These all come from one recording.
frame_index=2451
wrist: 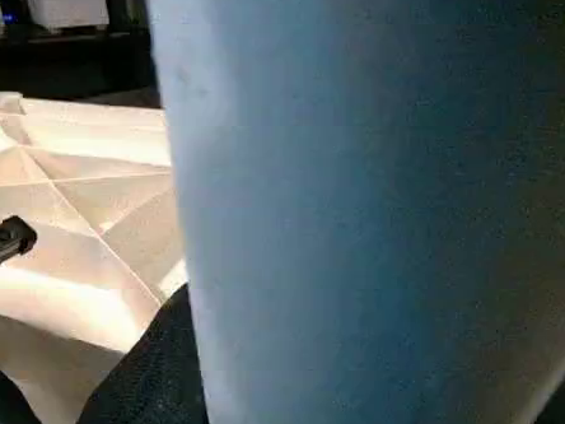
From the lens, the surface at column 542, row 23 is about 3.9 cm away.
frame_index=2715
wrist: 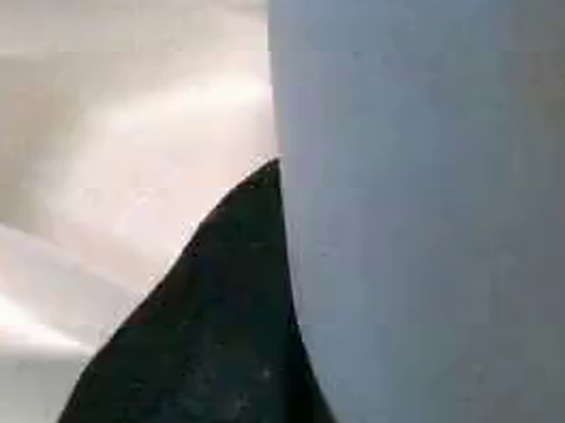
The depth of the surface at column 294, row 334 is 7.5 cm.
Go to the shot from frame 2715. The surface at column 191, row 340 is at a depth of 7.2 cm.
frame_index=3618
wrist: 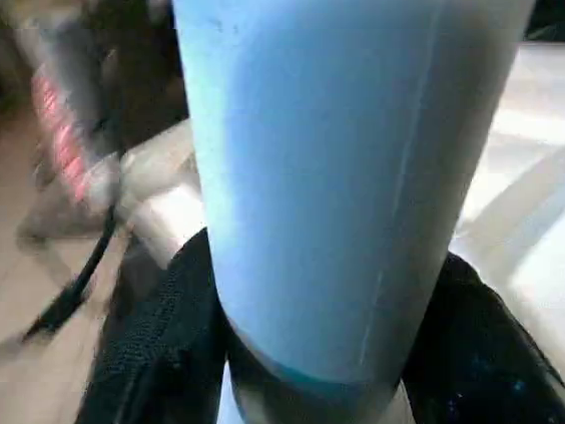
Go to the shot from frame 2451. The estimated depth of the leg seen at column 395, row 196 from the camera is 4.6 cm.
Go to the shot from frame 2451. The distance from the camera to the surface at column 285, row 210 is 4.9 cm.
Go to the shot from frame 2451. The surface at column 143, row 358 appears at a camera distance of 7.4 cm.
